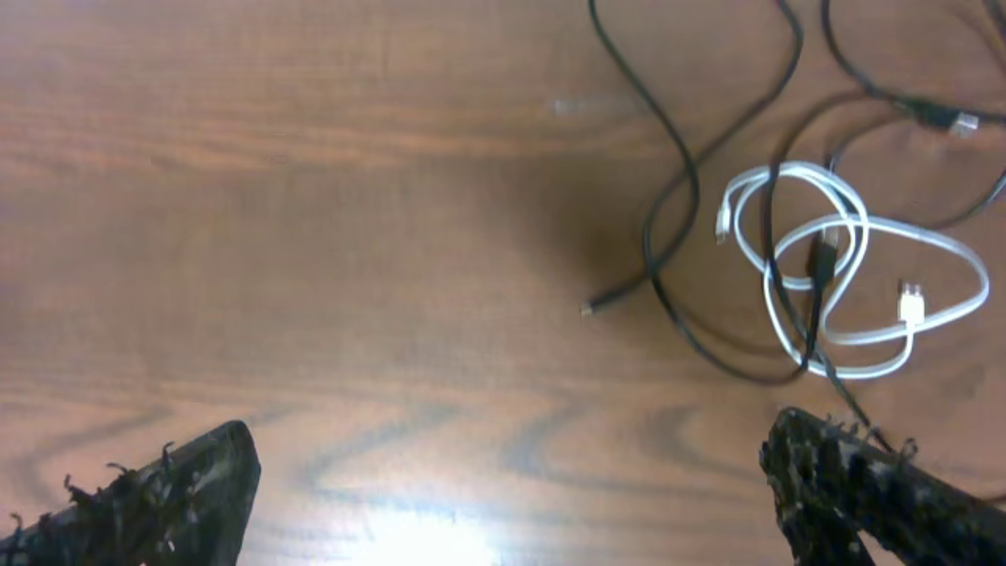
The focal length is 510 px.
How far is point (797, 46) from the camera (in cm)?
39.5
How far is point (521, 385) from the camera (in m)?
0.344
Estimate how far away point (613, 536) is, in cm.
32.1
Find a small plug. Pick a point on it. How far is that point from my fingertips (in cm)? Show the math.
Where the fingertips would meet: pixel (497, 468), depth: about 9.5 cm
Small plug: pixel (909, 301), depth: about 34.7 cm
Ahead = object depth - fingertip depth = 34.7 - 9.5 = 25.2 cm
Right of the fingertips: about 28.3 cm
Down from the fingertips: about -2.1 cm
Straight-line distance = sqrt(ahead^2 + right^2 + down^2) = sqrt(25.2^2 + 28.3^2 + (-2.1)^2) = 38.0 cm
